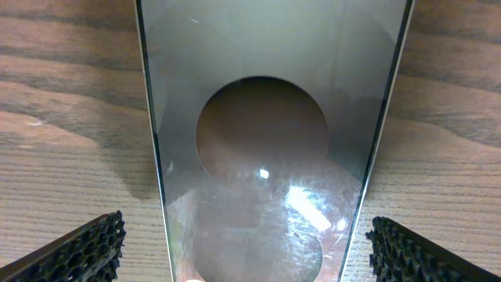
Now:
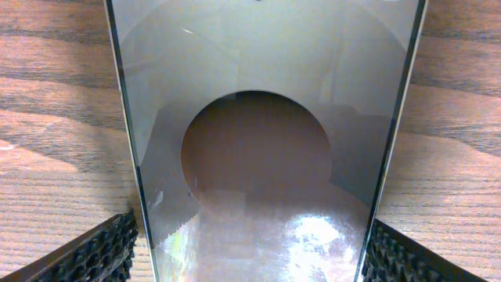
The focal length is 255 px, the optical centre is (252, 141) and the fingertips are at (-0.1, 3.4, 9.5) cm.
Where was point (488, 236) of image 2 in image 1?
[465, 213]
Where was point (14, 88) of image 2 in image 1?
[45, 70]
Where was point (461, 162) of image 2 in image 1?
[443, 146]
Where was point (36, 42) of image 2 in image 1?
[67, 28]
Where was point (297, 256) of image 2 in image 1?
[296, 226]
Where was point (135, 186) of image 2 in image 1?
[150, 161]
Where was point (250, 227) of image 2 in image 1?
[254, 198]
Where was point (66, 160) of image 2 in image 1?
[89, 137]
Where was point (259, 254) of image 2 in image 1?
[262, 223]
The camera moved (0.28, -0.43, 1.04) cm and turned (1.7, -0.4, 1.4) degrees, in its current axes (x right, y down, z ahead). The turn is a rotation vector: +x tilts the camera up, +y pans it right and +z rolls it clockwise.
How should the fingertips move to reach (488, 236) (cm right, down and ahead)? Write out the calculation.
Match in image 1: (465, 213)
Lens distortion: small
Without the rotation = (465, 213) rotated by (-1.7, 0.4, -1.4) degrees = (472, 216)
Disparity in y = 216 - 236 = -20 px
Pixels from centre = 216 - 141 = 75 px
Depth = (focal length * move down - pixels from centre * move ahead) / disparity = (255 * (-0.43) - 75 * 1.04) / (-20) = (-109.65 - 78) / (-20) = -187.65 / (-20) = 9.4 cm
Right of the camera = (x - centre x) * depth / focal length = (488 - 252) * 9.4 / 255 = 8.7 cm
Down from the camera = (y - centre y) * depth / focal length = (236 - 141) * 9.4 / 255 = 3.5 cm
From the fingertips = (right, down, depth) - fingertips = (8.7, 3.5, 9.4) - (-0.1, 3.4, 9.5) = (8.8, 0.1, -0.1) cm
Between the fingers? no
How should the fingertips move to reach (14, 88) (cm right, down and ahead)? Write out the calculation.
Match in image 1: (45, 70)
Lens distortion: small
Without the rotation = (45, 70) rotated by (-1.7, 0.4, -1.4) degrees = (48, 83)
Disparity in x = 48 - 14 = 34 px
Pixels from centre = 48 - 252 = -204 px
Depth = (focal length * move right - pixels from centre * move ahead) / disparity = (255 * 0.28 - (-204) * 1.04) / 34 = (71.4 - (-212.16)) / 34 = 283.56 / 34 = 8.3 cm
Right of the camera = (x - centre x) * depth / focal length = (14 - 252) * 8.3 / 255 = -7.7 cm
Down from the camera = (y - centre y) * depth / focal length = (88 - 141) * 8.3 / 255 = -1.7 cm
From the fingertips = (right, down, depth) - fingertips = (-7.7, -1.7, 8.3) - (-0.1, 3.4, 9.5) = (-7.6, -5.1, -1.2) cm
Between the fingers? no
